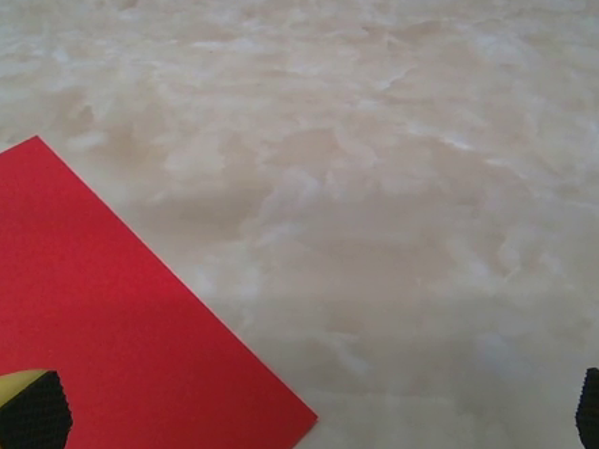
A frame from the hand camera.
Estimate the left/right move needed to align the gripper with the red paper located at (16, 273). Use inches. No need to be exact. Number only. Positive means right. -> -5
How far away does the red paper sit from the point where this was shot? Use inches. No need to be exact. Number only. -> 8
